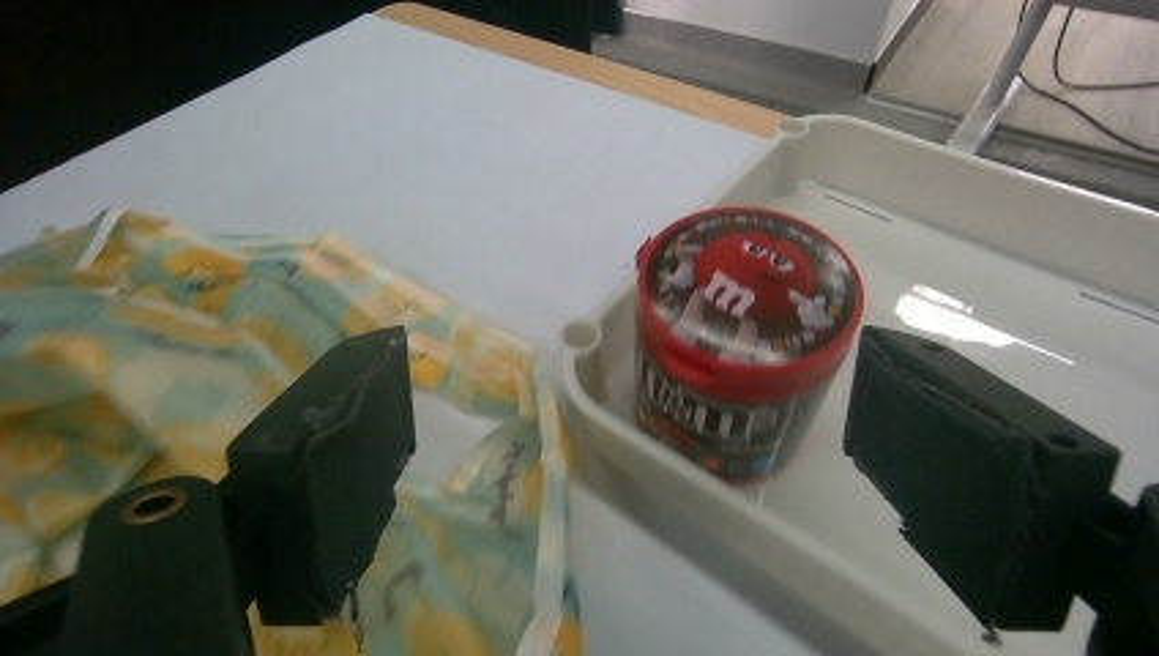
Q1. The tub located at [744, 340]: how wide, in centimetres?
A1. 5.9

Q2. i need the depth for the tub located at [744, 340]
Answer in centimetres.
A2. 15.8

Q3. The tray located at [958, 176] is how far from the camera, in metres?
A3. 0.269

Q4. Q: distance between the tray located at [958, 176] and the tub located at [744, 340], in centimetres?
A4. 18.5

